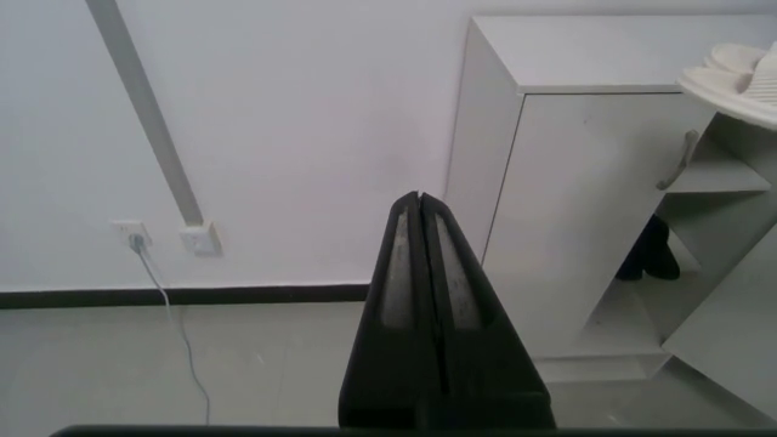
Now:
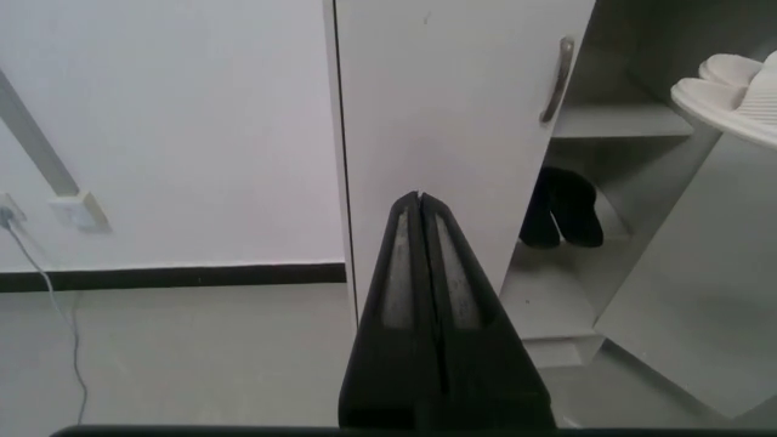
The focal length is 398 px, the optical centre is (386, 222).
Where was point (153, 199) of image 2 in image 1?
[269, 229]
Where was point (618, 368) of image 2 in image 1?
[676, 381]
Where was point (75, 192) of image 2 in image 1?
[200, 223]
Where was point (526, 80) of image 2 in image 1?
[656, 163]
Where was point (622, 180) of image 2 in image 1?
[693, 220]
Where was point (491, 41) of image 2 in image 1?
[637, 137]
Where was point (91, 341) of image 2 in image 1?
[204, 352]
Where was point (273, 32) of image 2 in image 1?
[406, 96]
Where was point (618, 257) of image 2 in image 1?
[688, 287]
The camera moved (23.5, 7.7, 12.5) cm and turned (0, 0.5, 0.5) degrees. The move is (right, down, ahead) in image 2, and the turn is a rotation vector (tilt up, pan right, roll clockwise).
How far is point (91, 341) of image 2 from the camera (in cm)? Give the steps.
Same point in image 1: (204, 352)
Lens distortion: small
With the camera's turn undone = (204, 352) rotated by (0, -0.5, -0.5) degrees = (201, 354)
Shift in x = 201 - 91 = 110 px
Pixels from centre = 201 - 386 = -185 px
Depth = (focal length × move right - pixels from centre × move ahead) / shift = (398 × 23.5 - (-185) × 12.5) / 110 = (9353 - (-2312.5)) / 110 = 11665.5 / 110 = 106.0 cm
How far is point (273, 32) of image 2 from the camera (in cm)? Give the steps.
Same point in image 1: (406, 96)
Lens distortion: small
With the camera's turn undone = (406, 96) rotated by (0, -0.5, -0.5) degrees = (401, 96)
Shift in x = 401 - 273 = 128 px
Pixels from centre = 401 - 386 = 15 px
Depth = (focal length × move right - pixels from centre × move ahead) / shift = (398 × 23.5 - 15 × 12.5) / 128 = (9353 - 187.5) / 128 = 9165.5 / 128 = 71.6 cm
